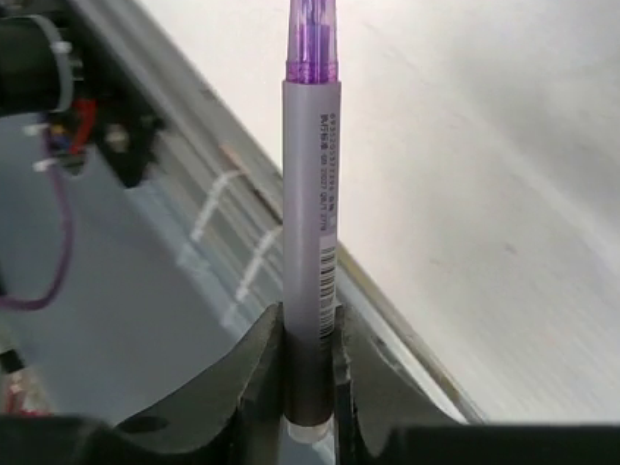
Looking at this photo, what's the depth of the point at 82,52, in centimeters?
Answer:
roughly 39.8 centimeters
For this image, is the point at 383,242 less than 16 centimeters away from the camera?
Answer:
no
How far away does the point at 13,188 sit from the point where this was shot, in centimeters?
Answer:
roughly 58.5 centimeters
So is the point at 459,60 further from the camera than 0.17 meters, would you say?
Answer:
yes
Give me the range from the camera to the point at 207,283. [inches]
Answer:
roughly 15.2 inches
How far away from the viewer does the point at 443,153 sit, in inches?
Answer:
roughly 9.3 inches
